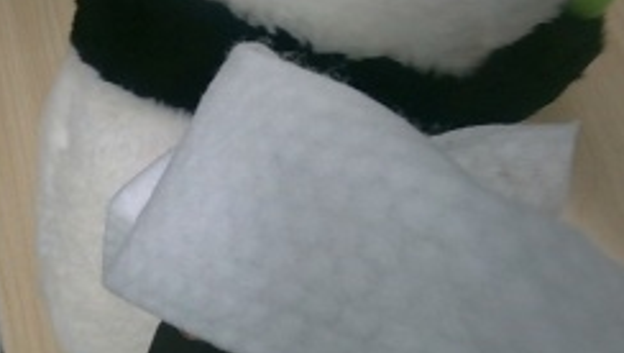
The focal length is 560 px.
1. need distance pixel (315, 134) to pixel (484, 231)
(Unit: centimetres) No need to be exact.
About 2cm apart.
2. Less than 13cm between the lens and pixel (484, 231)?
yes
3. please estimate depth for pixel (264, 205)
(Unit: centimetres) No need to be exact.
7cm or so.
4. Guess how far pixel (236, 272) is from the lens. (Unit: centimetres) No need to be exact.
Pixel (236, 272) sits about 7cm away.
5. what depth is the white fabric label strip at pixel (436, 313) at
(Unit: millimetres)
64mm.
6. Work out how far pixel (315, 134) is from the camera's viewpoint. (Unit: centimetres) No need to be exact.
Approximately 7cm.
